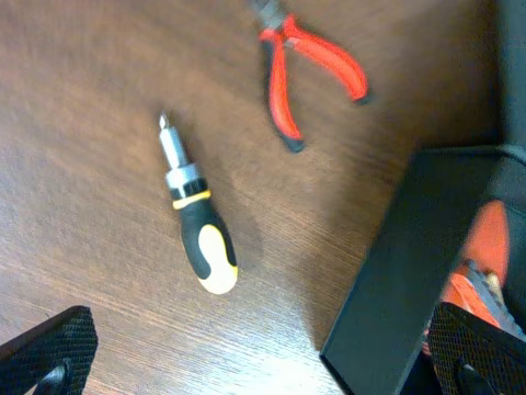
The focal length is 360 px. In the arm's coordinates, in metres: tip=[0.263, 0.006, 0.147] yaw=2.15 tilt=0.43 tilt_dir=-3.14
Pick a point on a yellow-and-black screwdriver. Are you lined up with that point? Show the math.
Yellow-and-black screwdriver: at (204, 230)
Spot straight below the gripper: (212, 232)
Error right in the image: about -0.004 m
Error up in the image: about 0.001 m
Image right, in the arm's axes = (cos(yaw), sin(yaw)) = (cos(2.15), sin(2.15)) = (-0.547, 0.837)
Image up, in the arm's axes = (-sin(yaw), cos(yaw)) = (-0.837, -0.547)
Move = error right * image right + error up * image up = -0.004 * (-0.547, 0.837) + 0.001 * (-0.837, -0.547) = (0.001, -0.004) m
Target = tip + move = (0.263, 0.006) + (0.001, -0.004) = (0.264, 0.002) m
Distance to move = sqrt(0.001^2 + (-0.004)^2) = 0.004 m
Lined up (within 0.02 m)? 0.004 < 0.02, so yes
